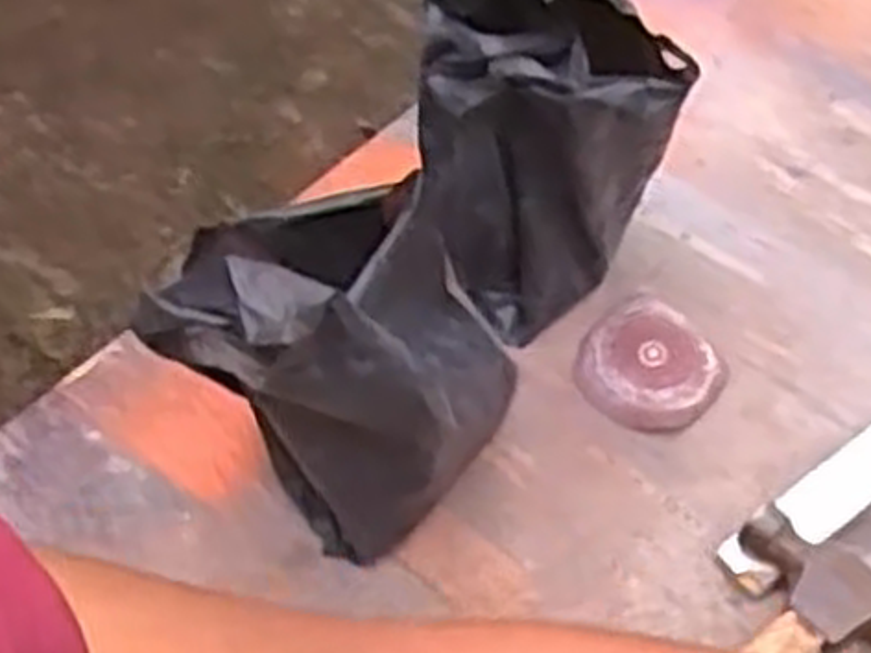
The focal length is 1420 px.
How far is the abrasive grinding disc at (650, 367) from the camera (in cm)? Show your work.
Edge pixels: (597, 321), (698, 422)
Actual size ≈ 8.8 cm
Size in the image = √((698 - 597)² + (422 - 321)²) = 143 px
Depth = focal length × actual size / size in the image = 1420 × 8.8 / 143 = 87.4 cm
